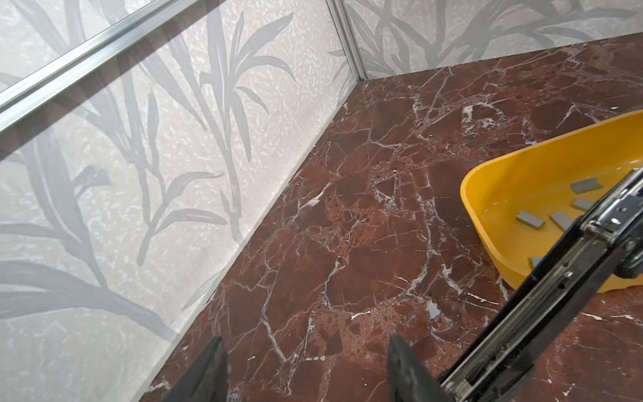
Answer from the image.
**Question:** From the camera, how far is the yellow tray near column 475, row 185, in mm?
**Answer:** Approximately 391 millimetres

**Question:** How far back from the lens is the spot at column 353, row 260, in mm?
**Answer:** Approximately 457 millimetres

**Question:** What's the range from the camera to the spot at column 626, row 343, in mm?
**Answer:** Approximately 280 millimetres

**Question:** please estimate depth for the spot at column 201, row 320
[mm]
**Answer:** Approximately 506 millimetres

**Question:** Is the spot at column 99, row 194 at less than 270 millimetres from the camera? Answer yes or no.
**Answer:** No

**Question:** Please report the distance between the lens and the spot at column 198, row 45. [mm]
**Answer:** Approximately 514 millimetres

